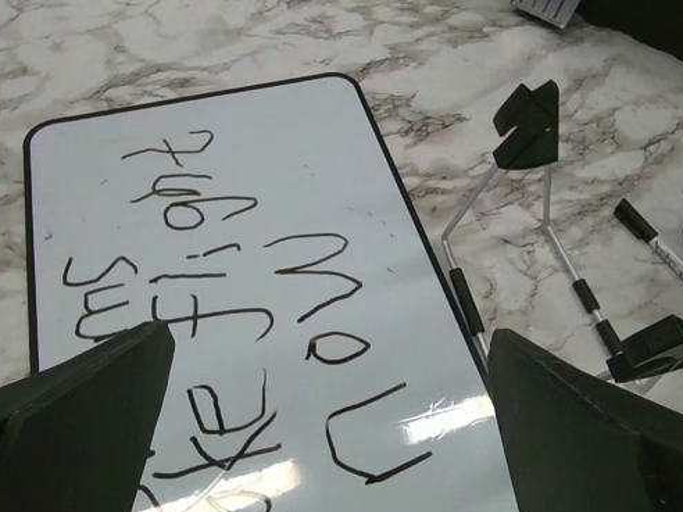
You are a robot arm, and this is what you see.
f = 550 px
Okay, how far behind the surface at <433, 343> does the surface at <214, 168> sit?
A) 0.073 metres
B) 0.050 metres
A)
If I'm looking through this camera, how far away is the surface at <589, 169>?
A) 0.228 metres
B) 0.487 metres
B)
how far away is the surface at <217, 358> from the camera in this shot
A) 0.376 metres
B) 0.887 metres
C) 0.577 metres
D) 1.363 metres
A)
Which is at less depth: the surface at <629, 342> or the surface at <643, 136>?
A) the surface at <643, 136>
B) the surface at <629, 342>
B)
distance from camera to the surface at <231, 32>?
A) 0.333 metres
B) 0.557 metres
B)
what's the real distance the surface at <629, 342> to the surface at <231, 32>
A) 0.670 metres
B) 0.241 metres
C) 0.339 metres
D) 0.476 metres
D)
